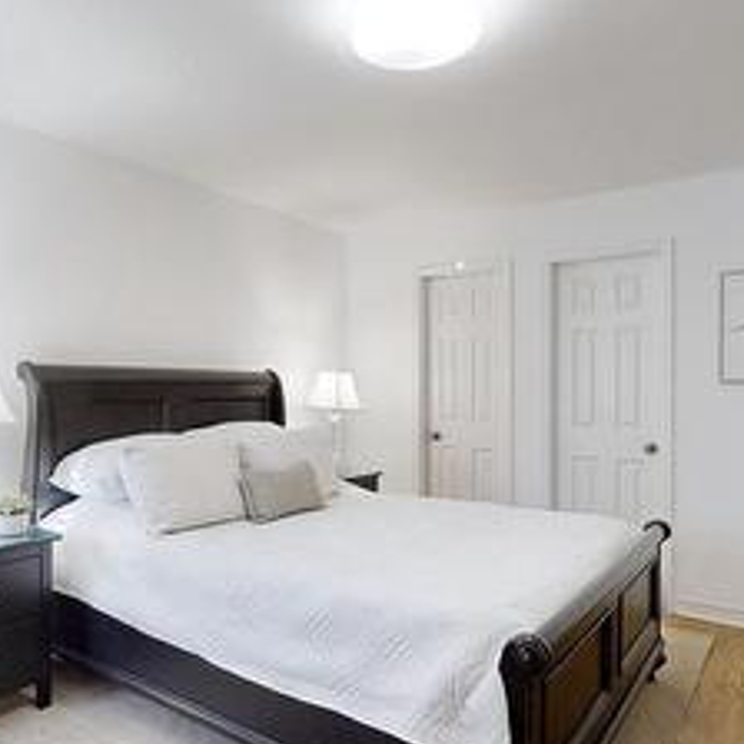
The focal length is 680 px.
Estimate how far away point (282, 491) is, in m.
3.04
